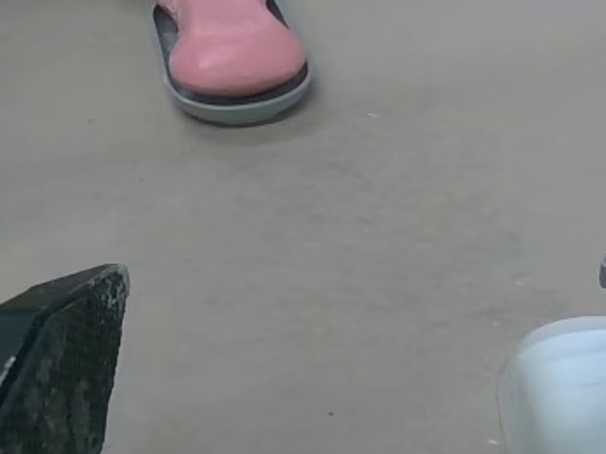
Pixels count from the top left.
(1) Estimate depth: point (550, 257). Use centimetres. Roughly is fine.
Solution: It's about 20 cm away.
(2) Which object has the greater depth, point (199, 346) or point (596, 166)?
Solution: Point (596, 166) is more distant.
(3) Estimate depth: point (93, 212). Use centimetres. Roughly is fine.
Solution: Depth: 22 cm.
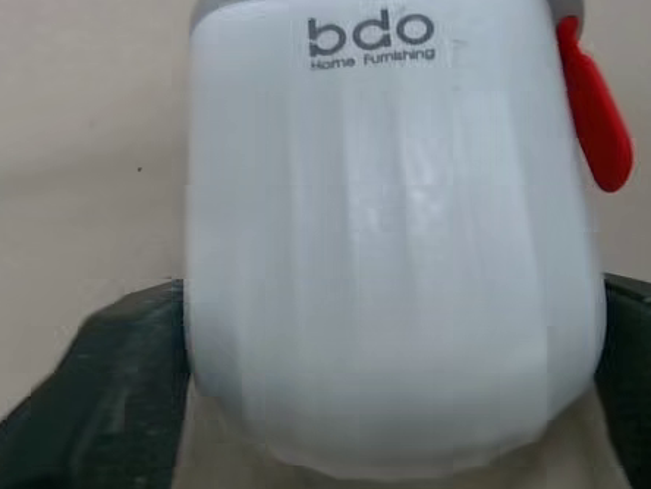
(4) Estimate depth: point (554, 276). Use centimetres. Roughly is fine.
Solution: It's about 7 cm away.
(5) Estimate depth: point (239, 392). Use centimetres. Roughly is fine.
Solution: Depth: 8 cm.
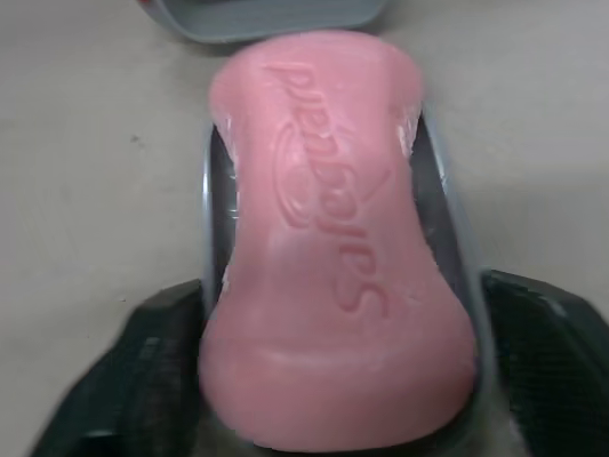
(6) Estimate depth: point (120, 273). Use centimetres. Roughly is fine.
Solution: It's about 11 cm away.
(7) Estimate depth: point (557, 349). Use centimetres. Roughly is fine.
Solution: Depth: 7 cm.
